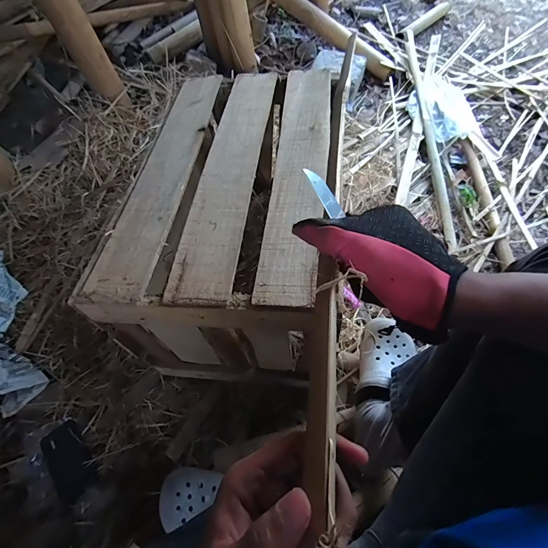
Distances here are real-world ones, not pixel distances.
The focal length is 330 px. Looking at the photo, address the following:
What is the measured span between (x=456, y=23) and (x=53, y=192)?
1.996m

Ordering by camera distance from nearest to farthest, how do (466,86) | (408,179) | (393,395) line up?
(393,395), (408,179), (466,86)

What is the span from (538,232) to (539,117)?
0.559 meters

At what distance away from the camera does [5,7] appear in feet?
4.374

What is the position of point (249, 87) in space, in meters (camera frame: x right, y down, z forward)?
(-0.054, -0.409, 0.728)

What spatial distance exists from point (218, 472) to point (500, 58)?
1.939 meters

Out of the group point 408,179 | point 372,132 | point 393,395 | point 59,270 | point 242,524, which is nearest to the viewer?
point 242,524

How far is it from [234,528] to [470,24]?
2.235 meters

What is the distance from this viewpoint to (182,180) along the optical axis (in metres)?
0.576

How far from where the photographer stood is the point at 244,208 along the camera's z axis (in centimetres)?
52.2

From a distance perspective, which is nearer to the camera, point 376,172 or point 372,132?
point 376,172

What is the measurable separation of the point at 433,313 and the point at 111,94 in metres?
1.330

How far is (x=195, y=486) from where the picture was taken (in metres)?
0.589

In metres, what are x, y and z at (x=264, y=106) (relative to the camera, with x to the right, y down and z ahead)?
(-0.020, -0.342, 0.680)

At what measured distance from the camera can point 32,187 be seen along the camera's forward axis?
105.1 centimetres

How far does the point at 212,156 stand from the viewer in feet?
1.984

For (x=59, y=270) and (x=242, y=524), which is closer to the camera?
(x=242, y=524)

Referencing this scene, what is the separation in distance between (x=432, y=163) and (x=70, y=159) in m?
1.200

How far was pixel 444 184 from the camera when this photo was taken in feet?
3.495

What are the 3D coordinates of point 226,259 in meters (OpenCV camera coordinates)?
(-0.067, -0.021, 0.464)

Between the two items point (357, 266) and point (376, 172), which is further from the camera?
point (376, 172)

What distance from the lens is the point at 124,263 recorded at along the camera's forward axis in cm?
48.2

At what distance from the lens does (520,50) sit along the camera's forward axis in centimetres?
152.5
